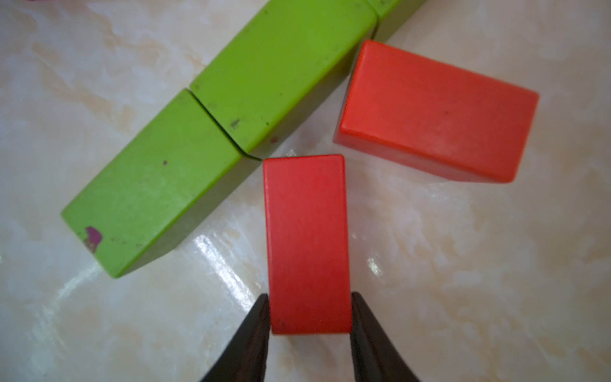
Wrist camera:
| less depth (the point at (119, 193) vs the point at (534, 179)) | the point at (119, 193) |
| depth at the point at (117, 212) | 7.4 centimetres |
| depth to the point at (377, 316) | 10.7 centimetres |
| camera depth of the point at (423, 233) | 10.5 centimetres |
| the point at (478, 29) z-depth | 10.3 centimetres |
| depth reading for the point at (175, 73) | 10.5 centimetres |
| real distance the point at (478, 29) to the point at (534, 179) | 7.3 centimetres |
